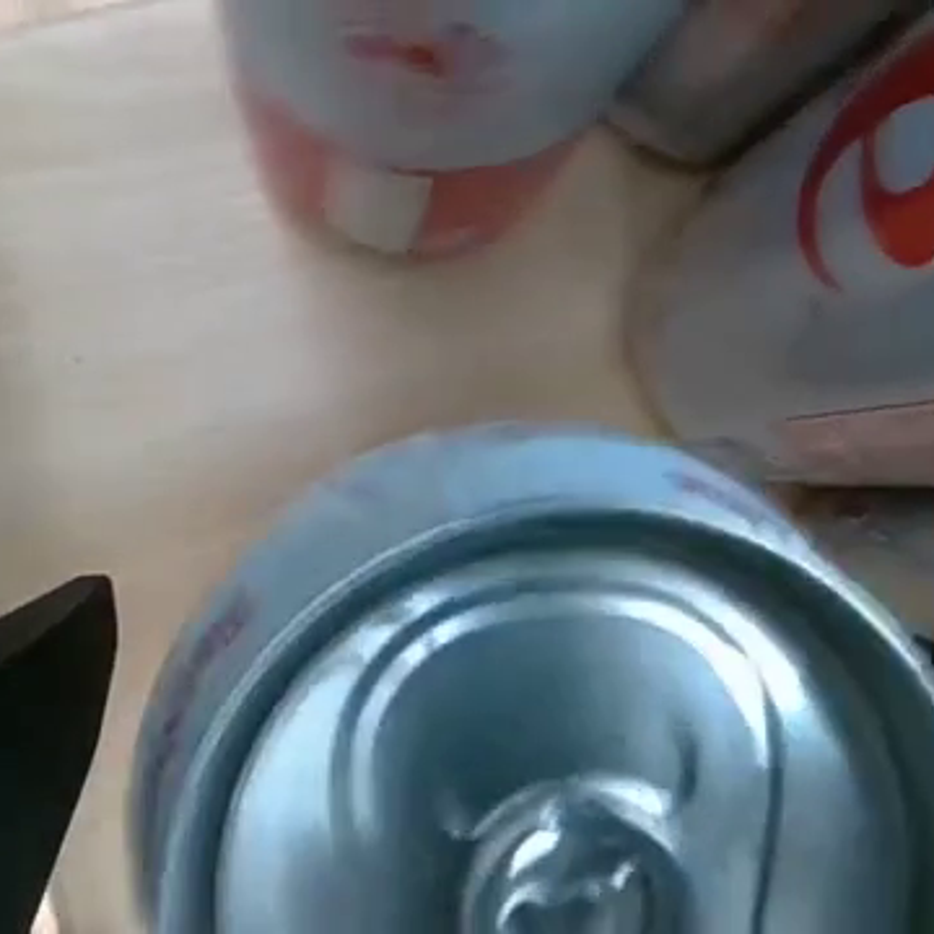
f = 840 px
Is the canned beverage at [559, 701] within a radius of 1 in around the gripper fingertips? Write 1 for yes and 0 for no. 0
